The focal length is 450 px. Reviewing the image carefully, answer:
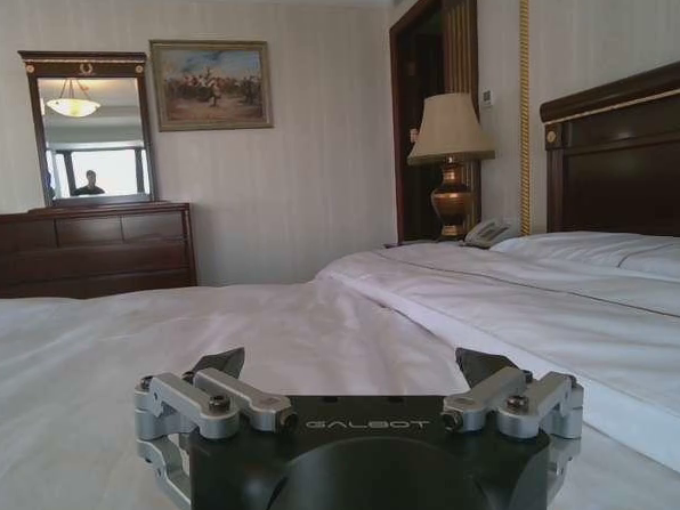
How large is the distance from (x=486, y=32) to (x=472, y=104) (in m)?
0.35

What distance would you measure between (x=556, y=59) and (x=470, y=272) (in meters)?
1.35

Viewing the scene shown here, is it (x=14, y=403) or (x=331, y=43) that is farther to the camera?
(x=331, y=43)

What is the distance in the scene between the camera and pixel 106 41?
9.558ft

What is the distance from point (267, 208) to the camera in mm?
3323

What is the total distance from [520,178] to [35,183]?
2.97 m

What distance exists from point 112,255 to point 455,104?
6.933 feet

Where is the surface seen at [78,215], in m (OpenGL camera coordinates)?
(-1.533, 0.235, -2.563)

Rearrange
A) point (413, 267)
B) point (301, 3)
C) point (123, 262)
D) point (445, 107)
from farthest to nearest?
point (301, 3) > point (123, 262) > point (445, 107) > point (413, 267)

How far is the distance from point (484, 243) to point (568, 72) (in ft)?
2.48

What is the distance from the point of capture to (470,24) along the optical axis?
2.36 metres

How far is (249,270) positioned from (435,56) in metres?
2.11

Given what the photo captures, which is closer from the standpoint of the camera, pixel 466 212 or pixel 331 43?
pixel 466 212

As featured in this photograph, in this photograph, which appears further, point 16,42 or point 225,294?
point 16,42

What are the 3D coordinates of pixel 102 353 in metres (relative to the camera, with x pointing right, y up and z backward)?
(-0.400, -0.165, -0.738)

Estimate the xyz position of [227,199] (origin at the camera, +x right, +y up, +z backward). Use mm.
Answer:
(-821, 409, -3239)

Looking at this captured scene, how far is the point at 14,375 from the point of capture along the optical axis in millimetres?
650

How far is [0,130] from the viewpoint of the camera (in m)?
2.80

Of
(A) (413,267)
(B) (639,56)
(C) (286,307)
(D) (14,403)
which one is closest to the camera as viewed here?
(D) (14,403)

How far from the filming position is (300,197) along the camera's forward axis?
3383mm

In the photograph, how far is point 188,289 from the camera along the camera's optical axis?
1.32 metres

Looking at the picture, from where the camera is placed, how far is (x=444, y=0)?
2566 mm

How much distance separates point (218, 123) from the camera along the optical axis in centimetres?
315.9
